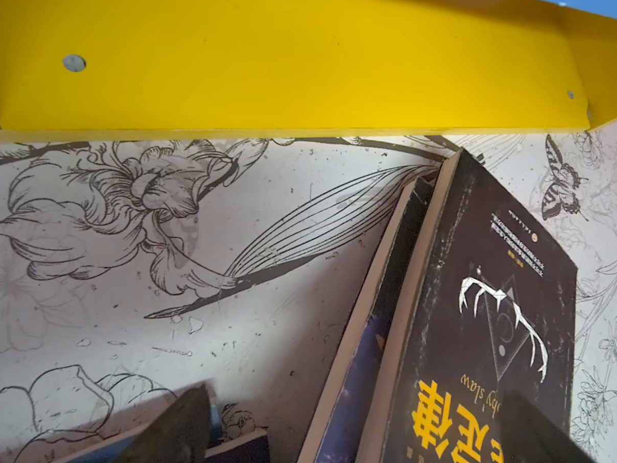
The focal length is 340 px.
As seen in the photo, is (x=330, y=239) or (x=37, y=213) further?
(x=330, y=239)

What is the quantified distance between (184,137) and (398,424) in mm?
184

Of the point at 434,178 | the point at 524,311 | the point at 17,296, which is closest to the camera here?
the point at 17,296

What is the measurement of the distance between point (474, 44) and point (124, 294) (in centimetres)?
33.0

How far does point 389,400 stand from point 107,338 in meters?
0.14

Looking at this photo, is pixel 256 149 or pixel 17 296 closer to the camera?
pixel 17 296

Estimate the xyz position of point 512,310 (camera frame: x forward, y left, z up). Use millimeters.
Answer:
(214, -136, -49)

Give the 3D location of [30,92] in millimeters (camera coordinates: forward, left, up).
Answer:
(188, 135, 65)

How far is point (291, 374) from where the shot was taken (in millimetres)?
206

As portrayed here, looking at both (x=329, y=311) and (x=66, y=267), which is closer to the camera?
(x=66, y=267)

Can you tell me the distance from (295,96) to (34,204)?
0.15m

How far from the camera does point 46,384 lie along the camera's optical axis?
0.18 metres

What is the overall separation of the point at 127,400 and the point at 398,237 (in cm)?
16.0

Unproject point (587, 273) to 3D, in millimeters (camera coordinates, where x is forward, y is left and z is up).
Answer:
(296, -265, -38)

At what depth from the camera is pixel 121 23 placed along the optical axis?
207 mm

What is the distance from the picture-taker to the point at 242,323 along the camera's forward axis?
8.03 inches

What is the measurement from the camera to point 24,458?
0.17 meters

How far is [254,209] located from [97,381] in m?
0.11

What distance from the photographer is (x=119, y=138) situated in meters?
0.20

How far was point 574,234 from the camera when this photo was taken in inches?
11.90

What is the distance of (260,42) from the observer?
0.759 ft

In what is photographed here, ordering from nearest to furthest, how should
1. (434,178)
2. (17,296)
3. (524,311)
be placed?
(17,296) < (524,311) < (434,178)

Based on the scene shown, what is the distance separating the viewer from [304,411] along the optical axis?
203 millimetres
